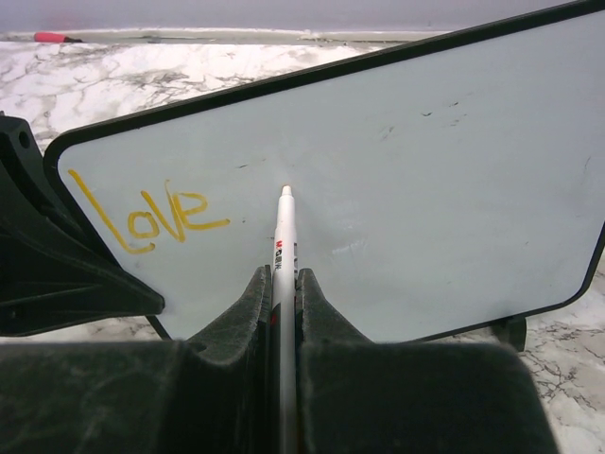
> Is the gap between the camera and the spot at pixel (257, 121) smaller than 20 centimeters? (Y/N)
Y
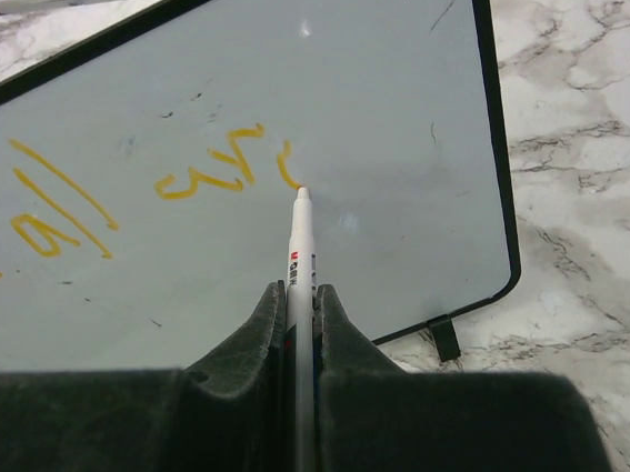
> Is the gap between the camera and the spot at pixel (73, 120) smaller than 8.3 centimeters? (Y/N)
N
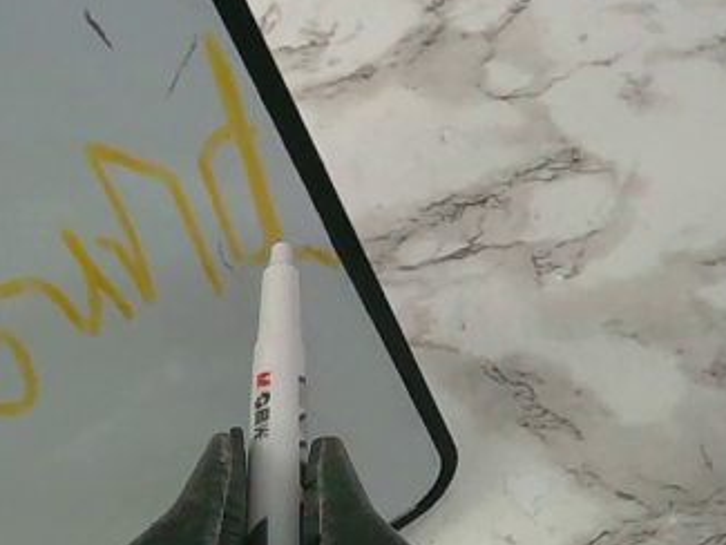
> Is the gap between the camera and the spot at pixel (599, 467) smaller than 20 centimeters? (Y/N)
N
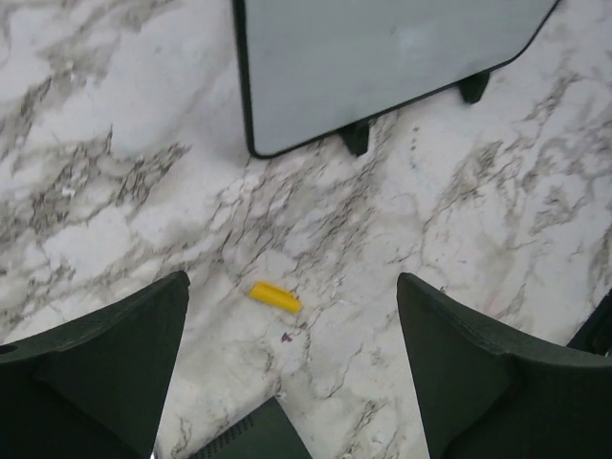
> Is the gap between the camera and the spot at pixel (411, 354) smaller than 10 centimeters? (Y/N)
N
